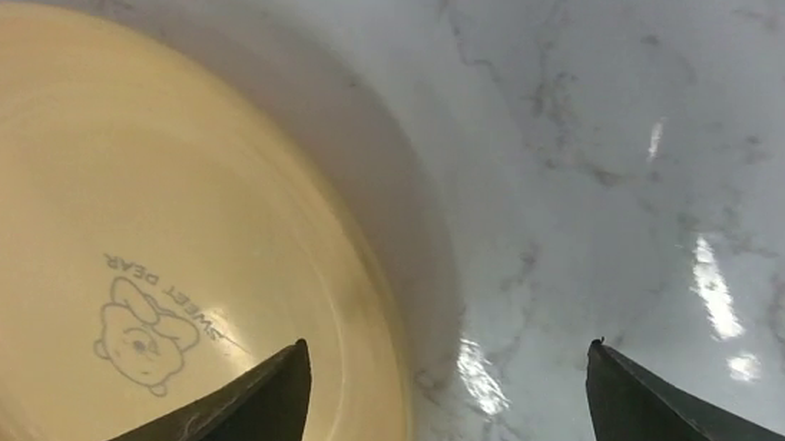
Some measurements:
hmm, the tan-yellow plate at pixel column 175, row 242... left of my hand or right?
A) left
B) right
A
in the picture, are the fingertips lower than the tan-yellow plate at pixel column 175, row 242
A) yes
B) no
A
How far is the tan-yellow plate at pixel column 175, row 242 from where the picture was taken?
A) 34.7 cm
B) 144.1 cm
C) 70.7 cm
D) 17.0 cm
D
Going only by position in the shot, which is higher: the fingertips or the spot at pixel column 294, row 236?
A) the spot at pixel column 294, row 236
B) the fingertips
A
